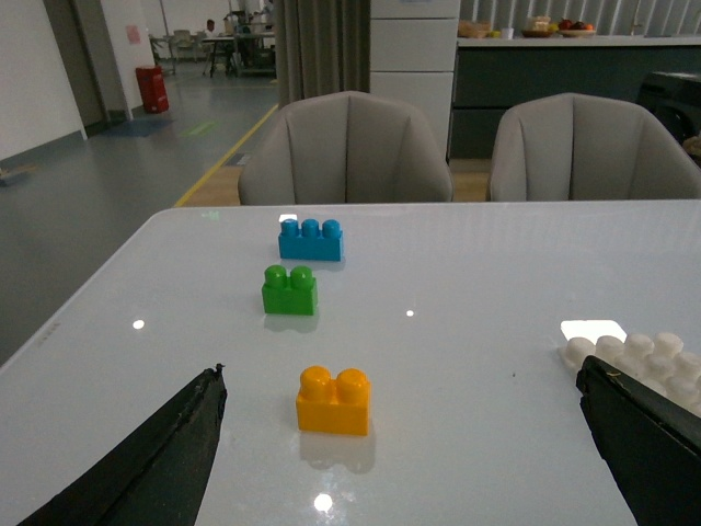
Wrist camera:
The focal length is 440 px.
Along the camera's viewing axis, pixel 80,338 is fifty-three centimetres out.
Along the camera's viewing axis, pixel 638,135 is one hundred three centimetres out.
Pixel 519,396 sits forty-three centimetres from the camera.
Comparing pixel 52,470 and pixel 196,406, the more distant object is pixel 52,470.
Comparing pixel 538,370 with pixel 332,486, the object at greater depth is pixel 538,370.
